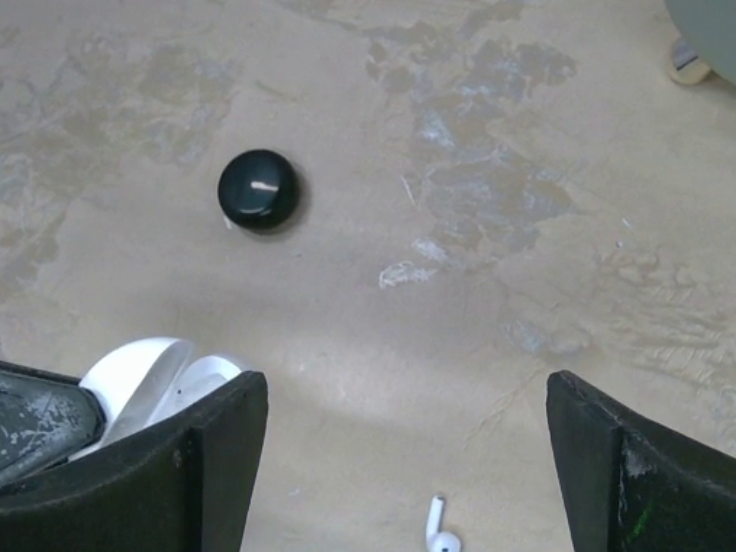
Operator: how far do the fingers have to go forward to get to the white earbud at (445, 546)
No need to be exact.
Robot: 10mm.
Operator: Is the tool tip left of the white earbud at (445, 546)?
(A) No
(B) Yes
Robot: (B) Yes
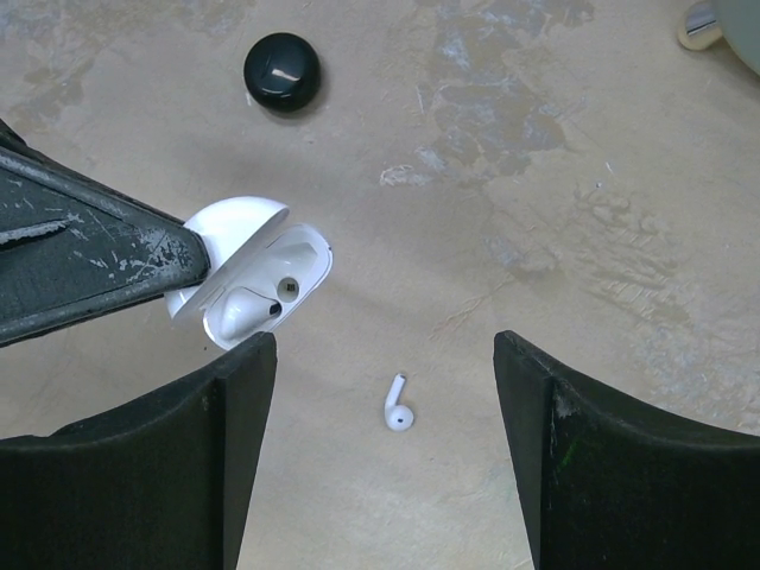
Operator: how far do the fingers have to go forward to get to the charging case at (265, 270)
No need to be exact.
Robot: 14mm.
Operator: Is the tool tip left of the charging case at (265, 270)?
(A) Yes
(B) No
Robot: (B) No
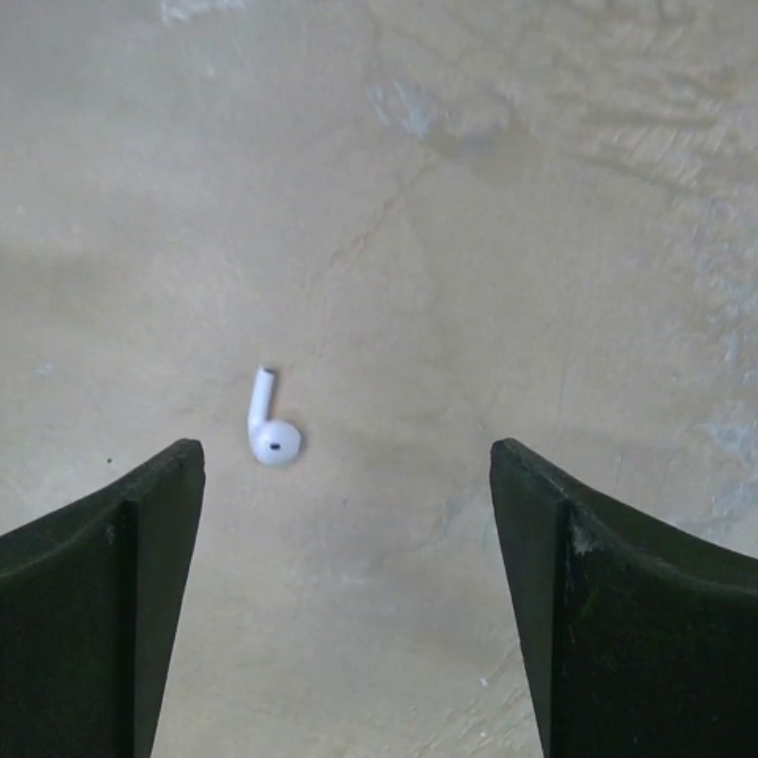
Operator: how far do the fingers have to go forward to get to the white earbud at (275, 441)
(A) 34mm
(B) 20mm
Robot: (A) 34mm
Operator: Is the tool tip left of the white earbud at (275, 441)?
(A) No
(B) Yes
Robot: (A) No
